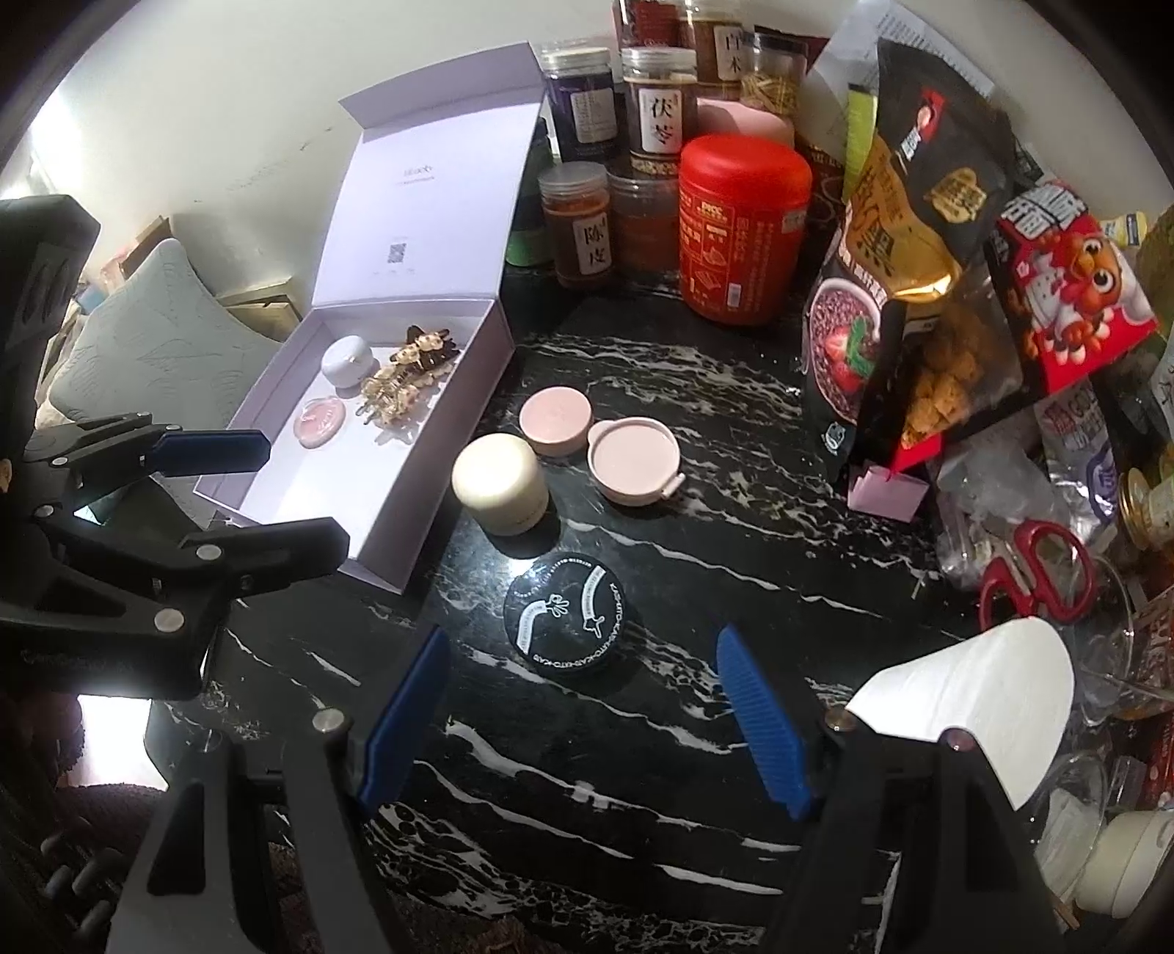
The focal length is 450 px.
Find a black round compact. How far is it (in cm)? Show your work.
Pixel: (564, 614)
Edge pixels: (523, 656), (609, 570)
Size in pixels = sqrt((609 - 523)^2 + (656 - 570)^2) = 122 px
Real size: about 6.5 cm
Distance from the camera = focal length * real size / size in pixels = 450 * 6.5 / 122 = 24.0 cm
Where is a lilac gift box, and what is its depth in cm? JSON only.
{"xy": [422, 216], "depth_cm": 32.1}
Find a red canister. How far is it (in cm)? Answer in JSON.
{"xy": [743, 187], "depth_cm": 23.6}
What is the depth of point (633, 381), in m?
0.341
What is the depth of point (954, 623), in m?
0.222
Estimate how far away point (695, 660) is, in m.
0.245
